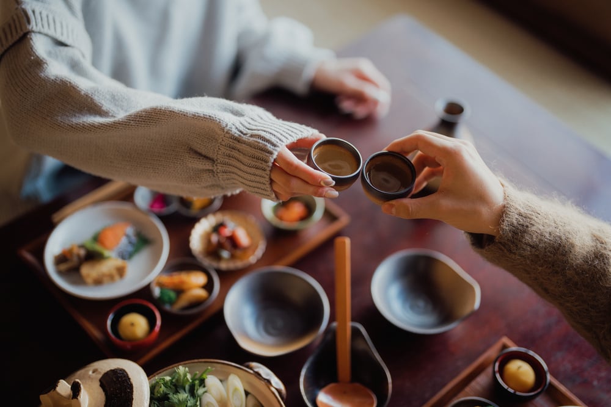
Operator: Distance of the ceramic bowl at (423, 291) relative to the spot at (266, 135)? Answer in centimetres. Leave out the unit.
Robot: 34.9
Operator: At what distance from the camera does the ceramic bowl at (423, 291) appear? Answer in centimetres. Leave out the unit.
Robot: 107.2
Operator: In terms of distance from the camera, does the spot at (598, 163) exceed the spot at (222, 160)? (Y/N)
Robot: Y
